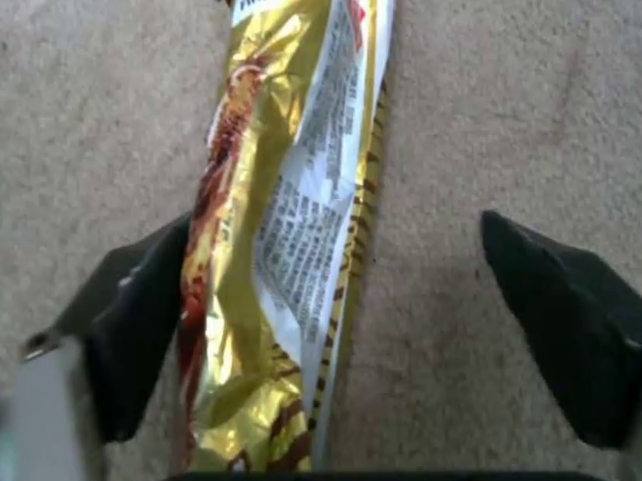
The nearer to the camera, of the surface at 375,459 and the surface at 38,14, is the surface at 375,459.
Between the surface at 427,44 and the surface at 247,50, the one lying at greater depth is the surface at 427,44.
Given the surface at 146,159 and the surface at 294,119, the farther one from the lens is the surface at 146,159.
The Euclidean distance from the surface at 366,19 to the surface at 294,119 measures 41 millimetres.
The surface at 366,19 sits 118 millimetres from the camera.
